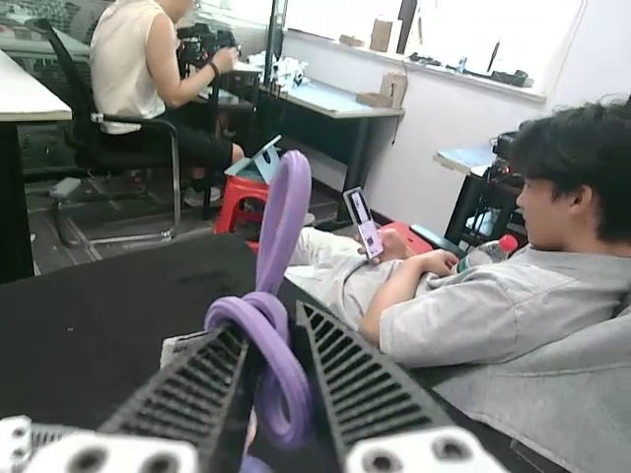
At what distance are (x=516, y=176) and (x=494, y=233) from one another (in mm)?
187

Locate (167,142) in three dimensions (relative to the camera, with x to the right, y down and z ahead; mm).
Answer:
(-683, -427, 2150)

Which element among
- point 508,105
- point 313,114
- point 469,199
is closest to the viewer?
point 469,199

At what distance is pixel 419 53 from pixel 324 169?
994mm

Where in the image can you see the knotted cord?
[281,385]

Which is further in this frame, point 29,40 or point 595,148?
point 29,40

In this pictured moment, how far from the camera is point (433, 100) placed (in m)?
2.548

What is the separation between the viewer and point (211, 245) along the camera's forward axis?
2.768ft

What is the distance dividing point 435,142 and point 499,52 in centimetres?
55.8

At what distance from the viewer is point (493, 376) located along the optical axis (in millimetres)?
672

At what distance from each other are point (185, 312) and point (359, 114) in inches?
80.65

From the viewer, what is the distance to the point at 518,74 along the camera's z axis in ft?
7.094

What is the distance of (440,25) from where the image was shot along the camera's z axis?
2.465 metres

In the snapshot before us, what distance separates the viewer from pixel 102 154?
6.621ft

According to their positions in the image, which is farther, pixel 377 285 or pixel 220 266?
pixel 377 285

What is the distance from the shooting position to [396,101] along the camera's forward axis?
269.5 centimetres

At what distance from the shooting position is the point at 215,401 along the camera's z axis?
0.316 feet

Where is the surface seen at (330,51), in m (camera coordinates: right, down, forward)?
(0.142, -1.212, 3.026)
